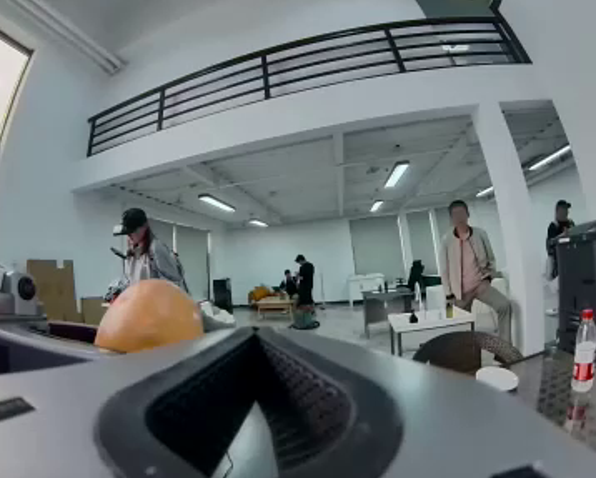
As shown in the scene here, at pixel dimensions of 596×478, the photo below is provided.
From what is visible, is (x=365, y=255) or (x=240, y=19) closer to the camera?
(x=240, y=19)

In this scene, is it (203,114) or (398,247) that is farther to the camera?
(398,247)

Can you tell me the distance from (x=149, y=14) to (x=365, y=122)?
4.100 metres

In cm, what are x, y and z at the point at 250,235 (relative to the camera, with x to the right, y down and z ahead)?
(-120.2, -7.0, 634.0)

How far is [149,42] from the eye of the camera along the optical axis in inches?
107.93

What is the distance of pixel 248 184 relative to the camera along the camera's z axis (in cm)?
411.3

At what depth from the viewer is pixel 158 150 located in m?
2.429

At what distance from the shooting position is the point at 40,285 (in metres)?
2.064

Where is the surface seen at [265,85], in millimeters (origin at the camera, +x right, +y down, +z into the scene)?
(-322, -1672, 2418)

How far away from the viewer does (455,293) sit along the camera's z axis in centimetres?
227.9

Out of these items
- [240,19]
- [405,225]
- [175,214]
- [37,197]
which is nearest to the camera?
[37,197]

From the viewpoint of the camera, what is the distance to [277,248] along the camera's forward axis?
6.247 metres

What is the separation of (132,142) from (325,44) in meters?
2.604

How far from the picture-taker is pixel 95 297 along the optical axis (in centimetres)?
299.7

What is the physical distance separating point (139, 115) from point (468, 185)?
272.30 inches

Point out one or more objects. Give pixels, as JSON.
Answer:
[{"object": "plate", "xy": [496, 378]}]

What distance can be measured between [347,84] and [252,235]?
4.744 meters

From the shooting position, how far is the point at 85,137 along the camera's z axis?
2805mm
